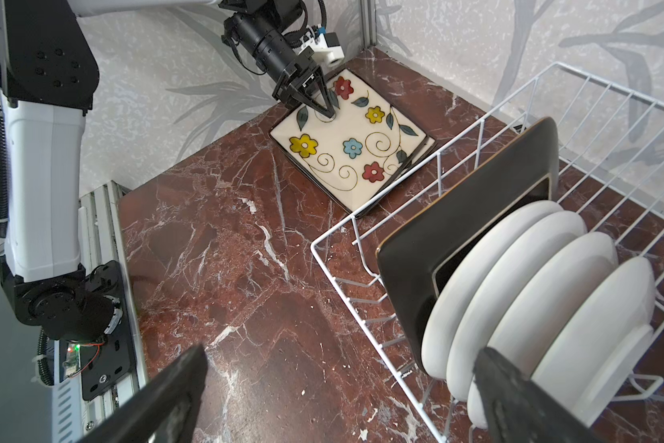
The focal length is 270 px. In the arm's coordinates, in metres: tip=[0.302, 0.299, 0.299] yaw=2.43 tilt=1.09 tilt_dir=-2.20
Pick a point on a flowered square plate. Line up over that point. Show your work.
Flowered square plate: at (353, 152)
Where the gripper would land: (374, 394)
Gap right in the image ~ -0.005 m
Gap up in the image ~ 0.340 m
Image right, in the arm's axes = (cos(yaw), sin(yaw)) = (cos(2.43), sin(2.43)) = (-0.757, 0.653)
Image up, in the arm's axes = (-sin(yaw), cos(yaw)) = (-0.653, -0.757)
Move = gap right * image right + gap up * image up = -0.005 * (-0.757, 0.653) + 0.340 * (-0.653, -0.757) = (-0.218, -0.261) m
New position = tip + move = (0.302, 0.299) + (-0.218, -0.261) = (0.084, 0.038) m
Distance to move = sqrt((-0.218)**2 + (-0.261)**2) = 0.340 m
Lined up already (within 0.02 m)? 0.340 >= 0.02, so no
